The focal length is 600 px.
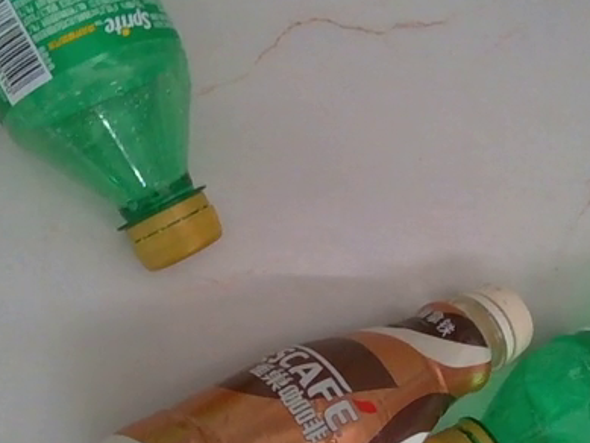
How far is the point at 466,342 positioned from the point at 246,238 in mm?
89

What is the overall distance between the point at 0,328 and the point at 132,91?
0.093 meters

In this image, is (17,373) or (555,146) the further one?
(555,146)

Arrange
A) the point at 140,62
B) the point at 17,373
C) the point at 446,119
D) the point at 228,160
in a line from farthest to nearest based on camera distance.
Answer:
the point at 446,119
the point at 228,160
the point at 17,373
the point at 140,62

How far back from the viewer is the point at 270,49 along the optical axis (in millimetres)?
245

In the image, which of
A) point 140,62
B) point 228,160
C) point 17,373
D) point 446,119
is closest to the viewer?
point 140,62

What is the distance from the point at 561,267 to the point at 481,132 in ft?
0.234

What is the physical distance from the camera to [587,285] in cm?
26.8

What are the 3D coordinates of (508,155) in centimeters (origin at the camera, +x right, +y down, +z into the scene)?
(9.6, -2.9, 26.8)

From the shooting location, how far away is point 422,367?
0.634 ft

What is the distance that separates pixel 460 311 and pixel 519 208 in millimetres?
74

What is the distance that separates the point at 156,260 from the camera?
0.192 m

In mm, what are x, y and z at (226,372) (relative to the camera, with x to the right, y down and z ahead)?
(-25, 56, 217)

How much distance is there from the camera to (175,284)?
0.218 m

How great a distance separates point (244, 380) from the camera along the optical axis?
18.0cm

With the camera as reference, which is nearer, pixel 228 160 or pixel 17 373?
pixel 17 373

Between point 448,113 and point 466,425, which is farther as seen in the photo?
point 448,113

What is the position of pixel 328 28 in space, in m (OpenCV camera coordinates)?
(0.014, -0.079, 0.253)

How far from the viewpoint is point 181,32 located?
0.236 metres

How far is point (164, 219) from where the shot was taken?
18.8 cm

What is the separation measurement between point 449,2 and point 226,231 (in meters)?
0.146

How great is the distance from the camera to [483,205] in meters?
0.259

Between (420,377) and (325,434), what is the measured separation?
0.042 metres
